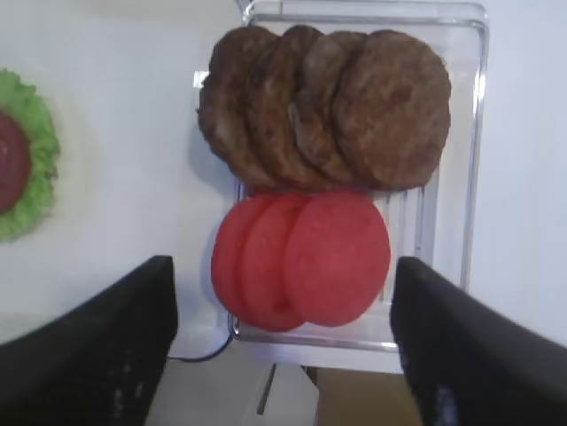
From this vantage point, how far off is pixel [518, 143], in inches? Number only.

11.1

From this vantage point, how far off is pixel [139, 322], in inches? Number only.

3.8

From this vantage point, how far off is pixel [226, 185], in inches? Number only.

11.5

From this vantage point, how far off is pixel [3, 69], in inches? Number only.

10.9

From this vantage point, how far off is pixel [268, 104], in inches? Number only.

8.7

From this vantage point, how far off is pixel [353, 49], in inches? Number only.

9.2

